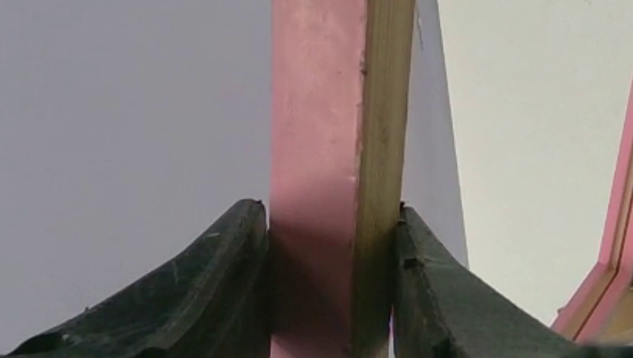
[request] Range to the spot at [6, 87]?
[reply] Relative to the camera, the spot at [6, 87] sits at a depth of 54.7 centimeters.
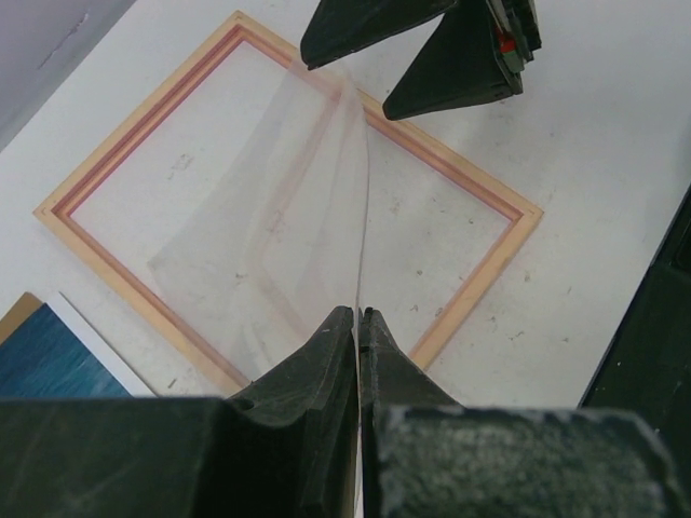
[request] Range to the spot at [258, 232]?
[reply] Relative to the camera, the spot at [258, 232] sits at a depth of 51.2 centimeters.
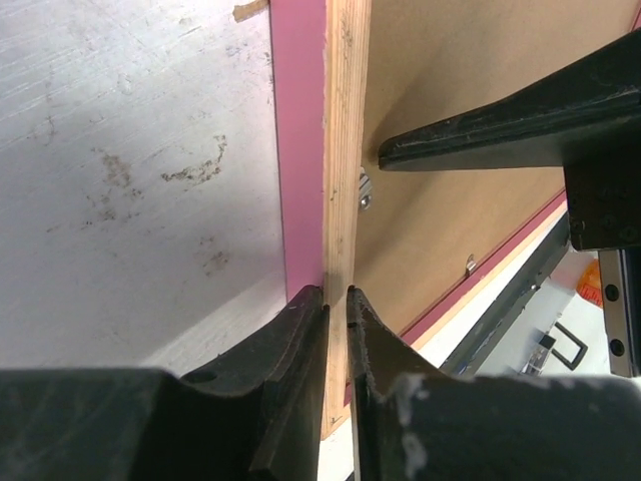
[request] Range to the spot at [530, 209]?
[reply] Relative to the camera, the spot at [530, 209] sits at a depth of 33.4 centimeters.
